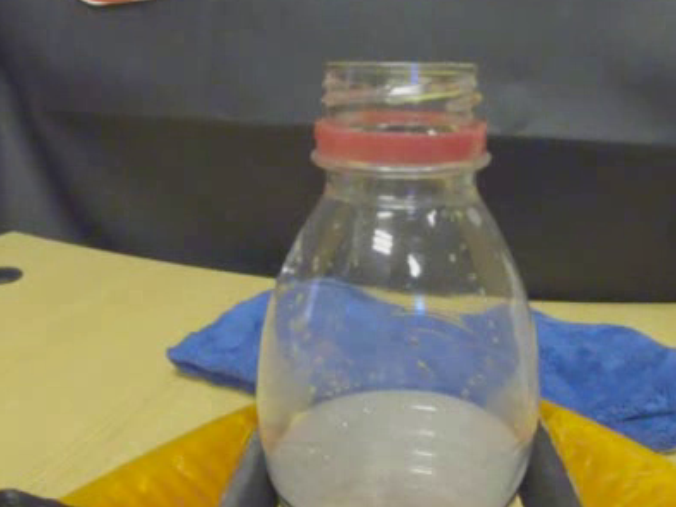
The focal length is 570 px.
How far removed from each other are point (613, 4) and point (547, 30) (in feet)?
0.221

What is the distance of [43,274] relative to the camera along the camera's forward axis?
0.608m

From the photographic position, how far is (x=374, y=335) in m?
0.097

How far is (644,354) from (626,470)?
28.7cm

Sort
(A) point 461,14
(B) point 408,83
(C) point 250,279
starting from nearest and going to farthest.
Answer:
(B) point 408,83, (A) point 461,14, (C) point 250,279

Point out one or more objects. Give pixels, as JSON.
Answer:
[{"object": "clear water bottle", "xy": [399, 360]}]

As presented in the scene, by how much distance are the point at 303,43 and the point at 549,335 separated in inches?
15.69

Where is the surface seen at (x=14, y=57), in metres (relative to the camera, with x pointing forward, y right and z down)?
(0.754, -0.553, -0.335)

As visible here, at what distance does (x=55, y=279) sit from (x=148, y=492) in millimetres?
571

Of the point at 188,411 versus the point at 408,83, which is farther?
the point at 188,411

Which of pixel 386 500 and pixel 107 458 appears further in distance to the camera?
pixel 107 458

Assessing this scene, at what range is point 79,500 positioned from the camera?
0.298 ft

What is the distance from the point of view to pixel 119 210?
0.726m

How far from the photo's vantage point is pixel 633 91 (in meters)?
0.410

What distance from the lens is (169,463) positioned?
0.363ft

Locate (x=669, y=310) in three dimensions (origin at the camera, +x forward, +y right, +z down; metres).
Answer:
(0.482, 0.326, 0.077)

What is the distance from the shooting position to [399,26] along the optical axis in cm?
48.5

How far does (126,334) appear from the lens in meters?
0.464
